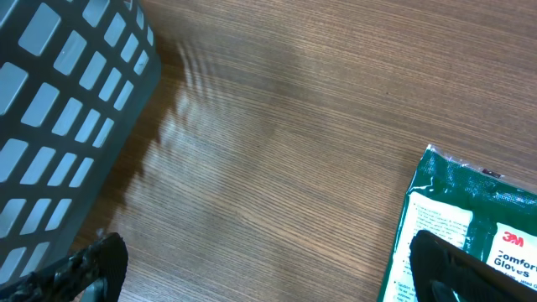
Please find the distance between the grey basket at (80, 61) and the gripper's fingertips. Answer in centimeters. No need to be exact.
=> ~18 centimeters
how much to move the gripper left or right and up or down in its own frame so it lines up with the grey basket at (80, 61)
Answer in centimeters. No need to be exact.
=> 13 centimeters left; 5 centimeters up
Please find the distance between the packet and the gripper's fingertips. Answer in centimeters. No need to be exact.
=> ~22 centimeters
